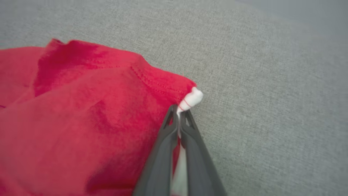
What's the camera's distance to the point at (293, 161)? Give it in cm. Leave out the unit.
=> 10.9
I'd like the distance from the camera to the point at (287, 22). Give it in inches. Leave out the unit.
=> 6.5
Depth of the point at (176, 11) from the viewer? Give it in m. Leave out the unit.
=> 0.161
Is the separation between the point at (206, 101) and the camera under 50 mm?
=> No.
